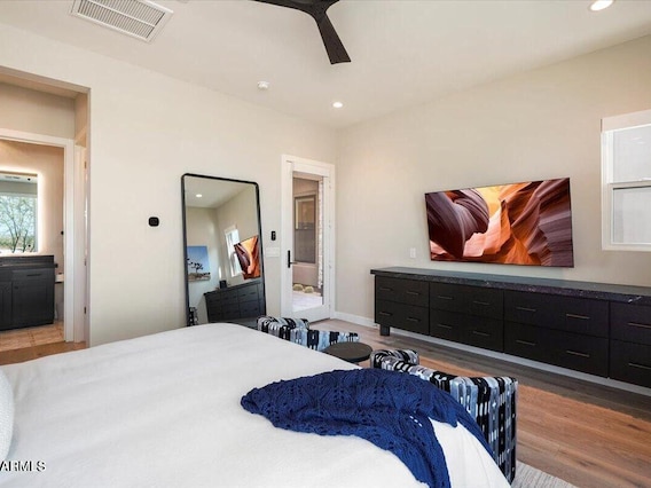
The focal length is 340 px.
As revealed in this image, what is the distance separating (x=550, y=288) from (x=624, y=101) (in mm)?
1715

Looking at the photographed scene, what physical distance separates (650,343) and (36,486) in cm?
345

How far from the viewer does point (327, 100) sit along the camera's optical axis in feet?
13.3

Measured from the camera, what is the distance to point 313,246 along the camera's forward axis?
20.8 ft

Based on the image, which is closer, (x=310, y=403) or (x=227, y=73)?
(x=310, y=403)

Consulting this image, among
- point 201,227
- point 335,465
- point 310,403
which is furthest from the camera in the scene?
point 201,227

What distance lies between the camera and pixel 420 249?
428cm

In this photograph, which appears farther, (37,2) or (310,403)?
(37,2)

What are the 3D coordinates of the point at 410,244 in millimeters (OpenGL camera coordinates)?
(1113, -6, -4379)

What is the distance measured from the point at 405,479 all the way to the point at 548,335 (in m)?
2.60

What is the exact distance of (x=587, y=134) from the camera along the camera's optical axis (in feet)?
9.93

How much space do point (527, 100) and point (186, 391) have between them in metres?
3.87

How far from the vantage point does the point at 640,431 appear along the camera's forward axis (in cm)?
223

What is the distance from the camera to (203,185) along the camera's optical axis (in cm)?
374

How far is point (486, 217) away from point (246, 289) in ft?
9.26

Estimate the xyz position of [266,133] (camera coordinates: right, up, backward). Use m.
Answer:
(-0.75, 1.41, -4.32)

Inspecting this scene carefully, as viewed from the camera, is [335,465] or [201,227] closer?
[335,465]

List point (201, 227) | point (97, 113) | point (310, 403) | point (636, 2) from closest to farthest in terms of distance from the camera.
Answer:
1. point (310, 403)
2. point (636, 2)
3. point (97, 113)
4. point (201, 227)

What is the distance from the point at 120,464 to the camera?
0.94 meters

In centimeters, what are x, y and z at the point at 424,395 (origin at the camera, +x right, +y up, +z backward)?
(36, -55, -121)

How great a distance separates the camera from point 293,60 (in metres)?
3.12

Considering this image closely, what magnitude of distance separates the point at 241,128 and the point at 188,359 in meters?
3.08

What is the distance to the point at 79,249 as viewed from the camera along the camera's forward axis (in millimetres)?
4101
